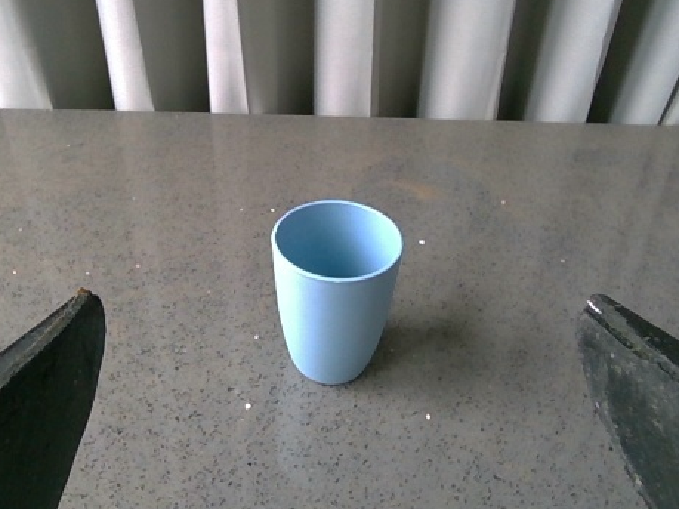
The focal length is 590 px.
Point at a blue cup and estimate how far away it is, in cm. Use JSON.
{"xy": [335, 289], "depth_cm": 32.0}
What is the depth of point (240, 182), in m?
0.61
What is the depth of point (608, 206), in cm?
56.8
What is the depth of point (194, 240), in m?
0.52
